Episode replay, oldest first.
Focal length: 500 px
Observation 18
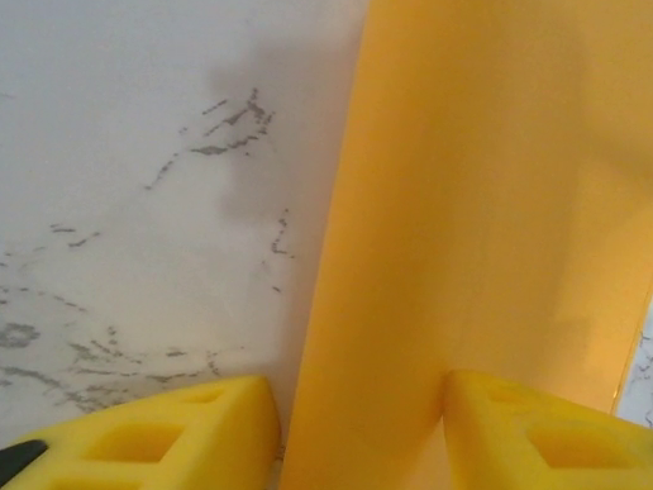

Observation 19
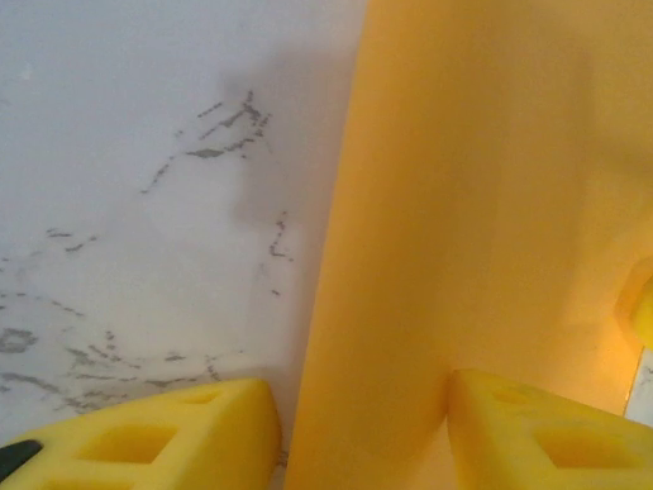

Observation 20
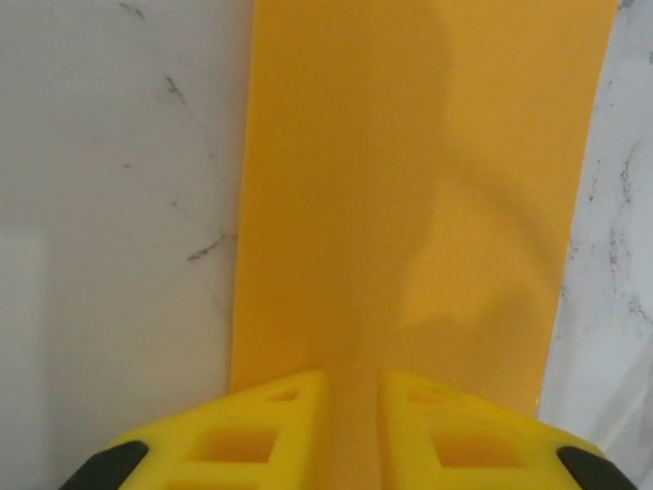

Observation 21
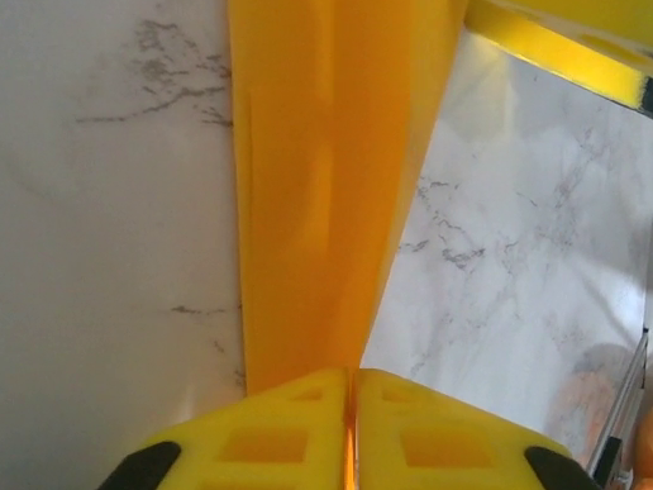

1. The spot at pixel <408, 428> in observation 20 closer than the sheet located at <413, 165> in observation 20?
yes
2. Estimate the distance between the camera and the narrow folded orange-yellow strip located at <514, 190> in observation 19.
About 9.3 centimeters from the camera.
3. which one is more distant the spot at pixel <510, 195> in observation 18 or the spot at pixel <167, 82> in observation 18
The spot at pixel <510, 195> in observation 18.
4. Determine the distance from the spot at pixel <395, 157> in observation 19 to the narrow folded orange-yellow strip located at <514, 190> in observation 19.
Looks like 2.6 centimeters.
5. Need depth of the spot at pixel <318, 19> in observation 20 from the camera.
The spot at pixel <318, 19> in observation 20 sits about 7.3 centimeters away.
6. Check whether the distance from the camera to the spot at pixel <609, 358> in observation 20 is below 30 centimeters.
yes
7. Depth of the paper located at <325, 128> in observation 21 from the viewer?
Around 8.9 centimeters.
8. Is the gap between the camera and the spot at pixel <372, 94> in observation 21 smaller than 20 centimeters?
yes
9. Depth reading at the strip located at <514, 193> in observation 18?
I'd estimate 9.3 centimeters.
